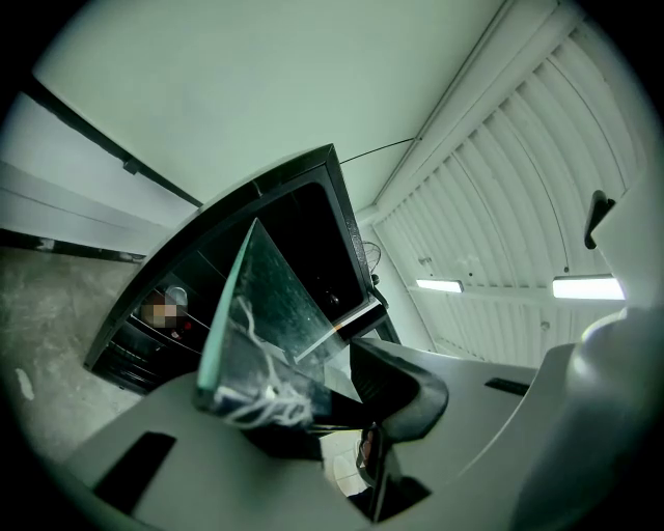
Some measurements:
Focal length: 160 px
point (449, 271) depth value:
229 cm
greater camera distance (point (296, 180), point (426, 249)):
point (426, 249)
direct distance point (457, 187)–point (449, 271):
141 cm
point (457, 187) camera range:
146 cm
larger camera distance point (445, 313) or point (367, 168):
point (445, 313)
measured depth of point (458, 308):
238 cm
